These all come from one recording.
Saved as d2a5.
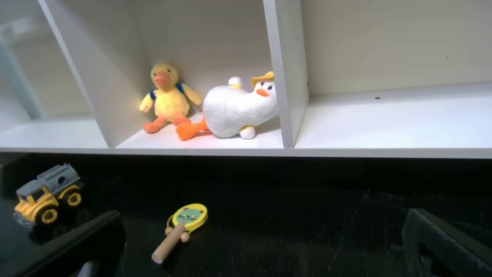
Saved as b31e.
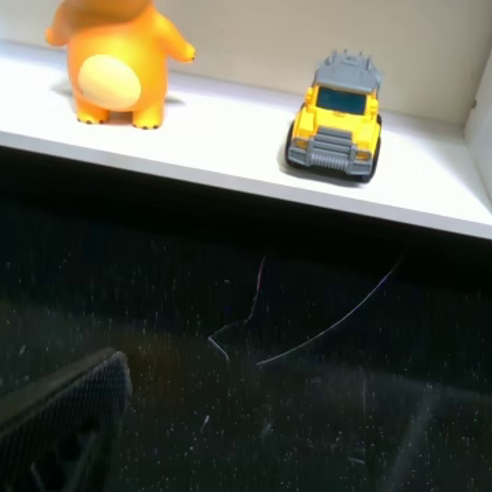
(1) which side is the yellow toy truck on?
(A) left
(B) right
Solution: B
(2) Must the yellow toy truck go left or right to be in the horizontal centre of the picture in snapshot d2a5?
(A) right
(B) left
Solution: A
